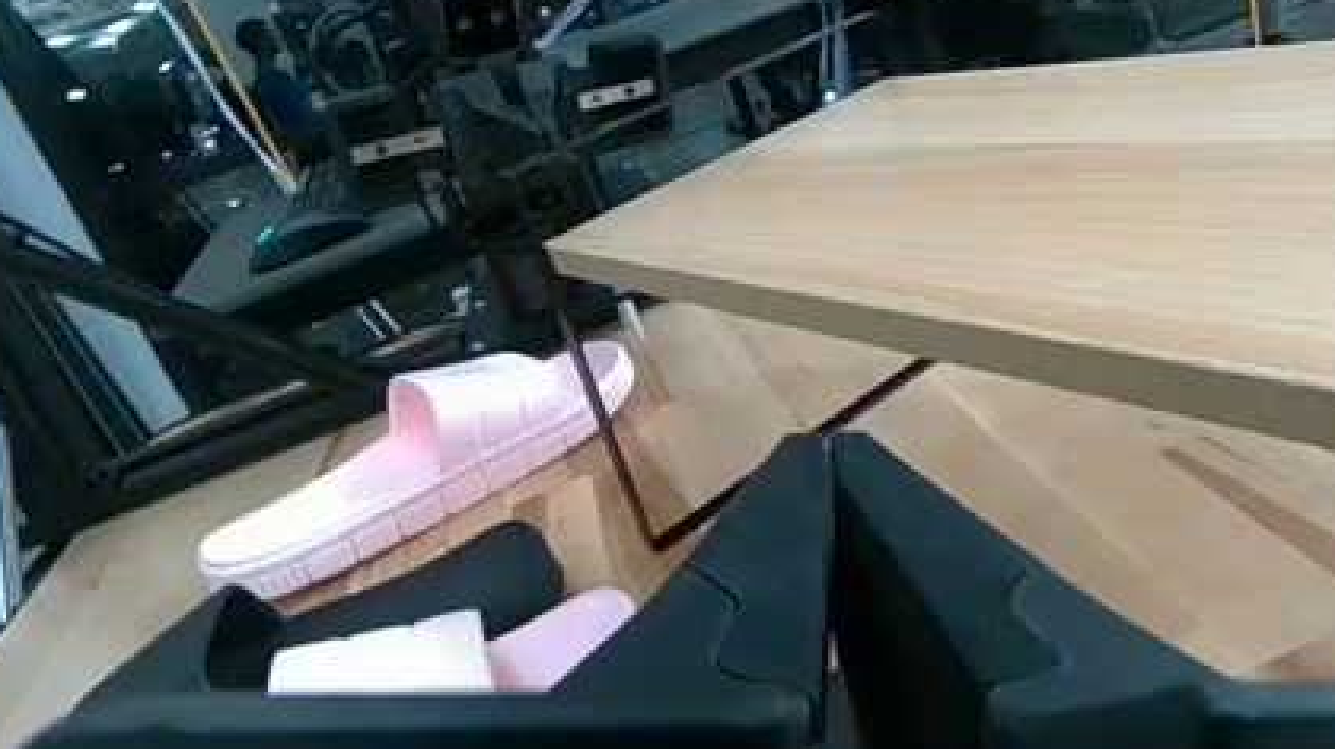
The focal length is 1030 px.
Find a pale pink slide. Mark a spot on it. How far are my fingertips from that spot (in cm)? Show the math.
Where the fingertips would meet: at (839, 477), depth ~ 10.9 cm
Pale pink slide: at (489, 412), depth ~ 57.3 cm
Forward = object depth - fingertip depth = 57.3 - 10.9 = 46.4 cm
Right of the fingertips ~ -15.0 cm
Down from the fingertips ~ 4.3 cm
Straight-line distance = sqrt(forward**2 + right**2 + down**2) = sqrt(46.4**2 + (-15.0)**2 + 4.3**2) = 49.0 cm
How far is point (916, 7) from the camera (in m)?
2.800
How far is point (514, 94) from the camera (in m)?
0.563
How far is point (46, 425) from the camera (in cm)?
70.7
